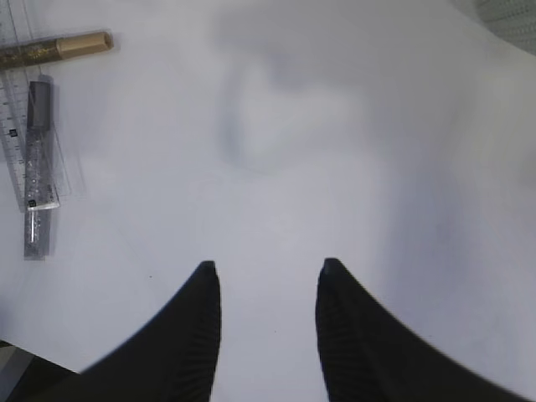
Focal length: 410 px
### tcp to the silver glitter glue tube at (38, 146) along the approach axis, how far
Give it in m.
Approximately 0.179 m.

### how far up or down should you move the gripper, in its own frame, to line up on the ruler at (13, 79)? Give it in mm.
Up: 22 mm.

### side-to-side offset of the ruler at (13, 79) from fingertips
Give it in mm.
Left: 170 mm.

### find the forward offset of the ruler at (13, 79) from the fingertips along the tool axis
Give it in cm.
Approximately 19.4 cm.

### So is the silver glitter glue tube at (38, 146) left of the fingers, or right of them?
Left.

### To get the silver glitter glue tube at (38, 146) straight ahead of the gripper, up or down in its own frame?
Down.

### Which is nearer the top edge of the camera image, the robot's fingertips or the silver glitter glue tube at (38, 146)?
The silver glitter glue tube at (38, 146).

